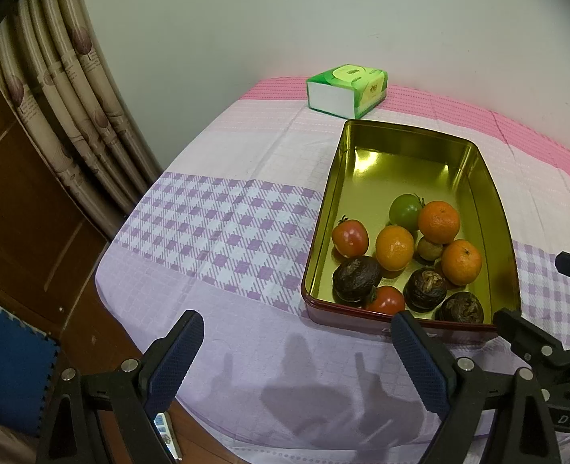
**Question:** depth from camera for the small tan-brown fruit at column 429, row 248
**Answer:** 0.192 m.

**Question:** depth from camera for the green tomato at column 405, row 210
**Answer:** 0.208 m.

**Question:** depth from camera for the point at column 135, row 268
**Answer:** 0.256 m.

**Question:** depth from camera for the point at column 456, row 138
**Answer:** 0.236 m.

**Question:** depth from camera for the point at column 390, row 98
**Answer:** 0.413 m.

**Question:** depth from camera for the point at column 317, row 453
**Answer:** 0.126 m.

